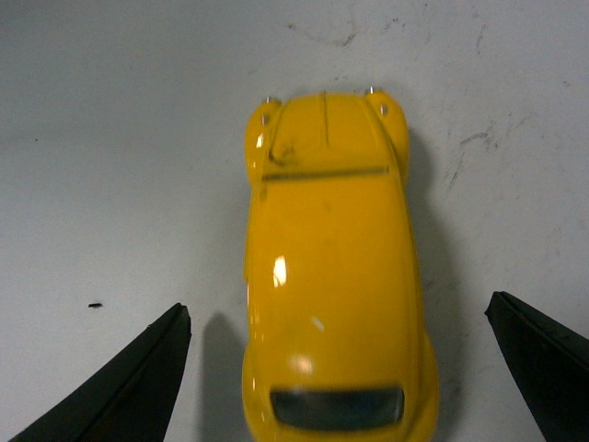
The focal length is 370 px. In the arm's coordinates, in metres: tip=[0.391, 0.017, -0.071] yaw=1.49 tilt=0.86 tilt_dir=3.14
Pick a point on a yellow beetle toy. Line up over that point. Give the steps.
Yellow beetle toy: at (327, 277)
Spot straight below the gripper: (323, 307)
Error right in the picture: about 0.001 m
Error up in the picture: about 0.003 m
Picture right, in the arm's axes = (cos(yaw), sin(yaw)) = (cos(1.49), sin(1.49)) = (0.081, 0.997)
Picture up, in the arm's axes = (-sin(yaw), cos(yaw)) = (-0.997, 0.081)
Move = error right * picture right + error up * picture up = 0.001 * (0.081, 0.997) + 0.003 * (-0.997, 0.081) = (-0.003, 0.001) m
New position = tip + move = (0.391, 0.017) + (-0.003, 0.001) = (0.388, 0.018) m
Length of the move = sqrt((-0.003)^2 + 0.001^2) = 0.003 m
Lined up to begin with (within 0.02 m)? 0.003 < 0.02, so yes
